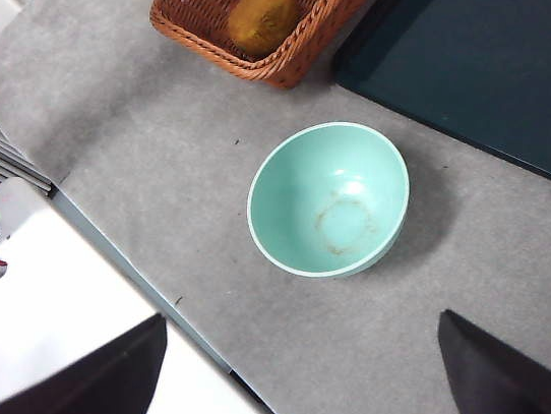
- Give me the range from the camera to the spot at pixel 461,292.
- Around 31cm.
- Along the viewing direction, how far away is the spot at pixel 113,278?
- Around 44cm.
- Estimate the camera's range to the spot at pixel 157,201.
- Around 46cm.
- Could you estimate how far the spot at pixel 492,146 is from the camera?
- Around 34cm.
